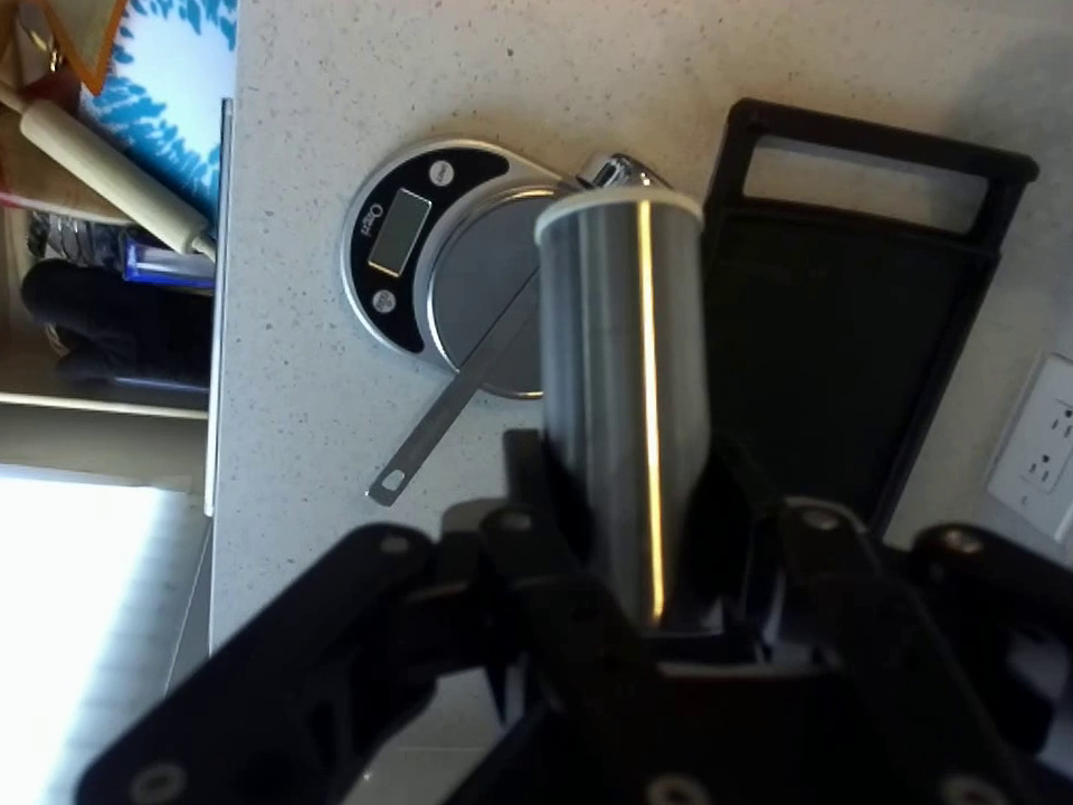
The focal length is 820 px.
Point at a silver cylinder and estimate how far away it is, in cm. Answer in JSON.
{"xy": [623, 337], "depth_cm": 15.5}
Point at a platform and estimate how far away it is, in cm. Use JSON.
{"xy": [477, 267], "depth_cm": 52.4}
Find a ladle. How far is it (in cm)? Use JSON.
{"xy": [462, 391], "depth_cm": 55.4}
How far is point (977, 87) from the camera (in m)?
0.561
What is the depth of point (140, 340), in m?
1.150
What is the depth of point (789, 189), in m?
0.569
